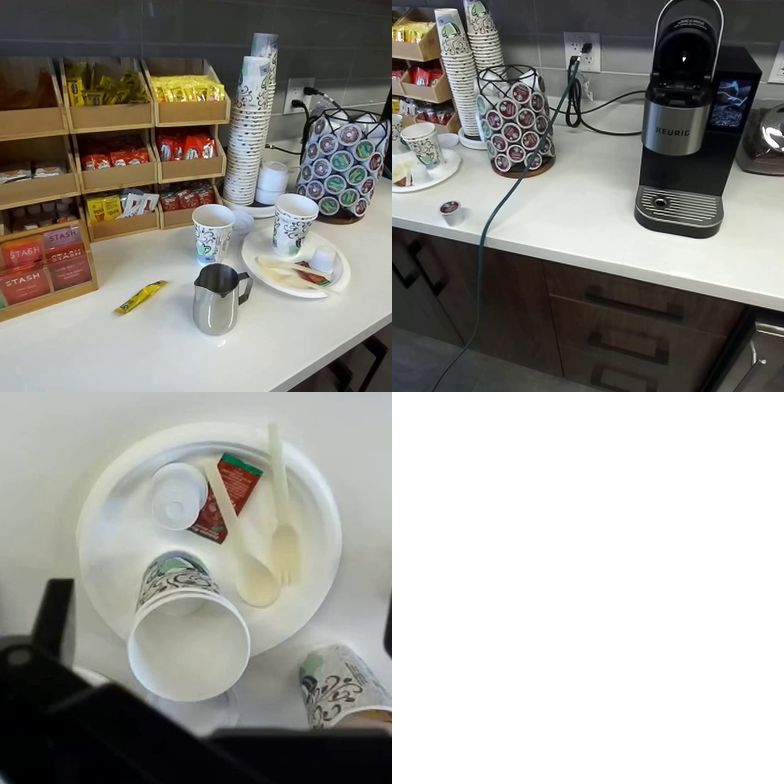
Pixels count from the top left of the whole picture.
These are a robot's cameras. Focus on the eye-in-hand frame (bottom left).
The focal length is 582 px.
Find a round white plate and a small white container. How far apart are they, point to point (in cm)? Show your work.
Round white plate: pixel (116, 565), depth ≈ 51.8 cm
Small white container: pixel (179, 494), depth ≈ 47.7 cm
Offset across the image ≈ 8.0 cm
Depth offset = 51.8 - 47.7 = 4.1 cm
Straight-line distance = √(offset across the image² + depth offset²) = √(8.0² + 4.1²) = 9.0 cm
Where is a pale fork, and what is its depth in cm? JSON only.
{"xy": [286, 545], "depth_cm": 50.1}
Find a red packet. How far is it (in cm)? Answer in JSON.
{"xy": [244, 484], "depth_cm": 48.2}
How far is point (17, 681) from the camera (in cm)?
10.8
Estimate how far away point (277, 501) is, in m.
0.480
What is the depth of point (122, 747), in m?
0.083
